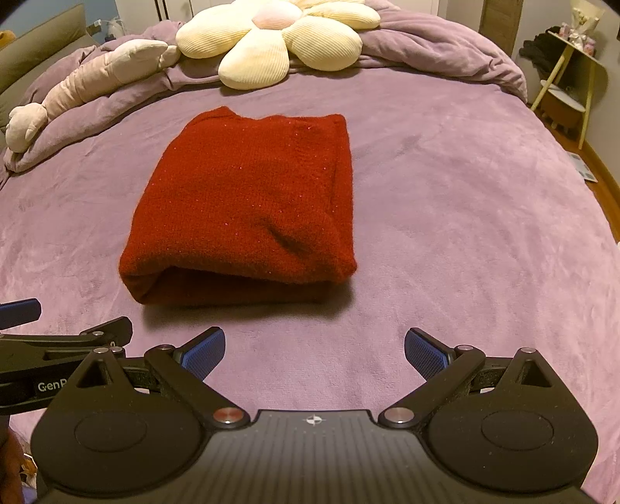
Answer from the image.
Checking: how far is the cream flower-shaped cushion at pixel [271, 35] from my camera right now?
53.3 centimeters

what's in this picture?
a folded red knitted garment lies on a bed with a light purple cover, with a flower-shaped cushion behind it and black robot grippers in the foreground.

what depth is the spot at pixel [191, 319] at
26.4 centimeters

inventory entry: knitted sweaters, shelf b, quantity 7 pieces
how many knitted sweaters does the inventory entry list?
the entry lists 7 pieces.

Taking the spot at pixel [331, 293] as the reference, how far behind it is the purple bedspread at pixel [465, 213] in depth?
4.9 centimeters

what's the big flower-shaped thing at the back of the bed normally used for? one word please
cushioning

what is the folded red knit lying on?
it's lying on the light purple bed cover.

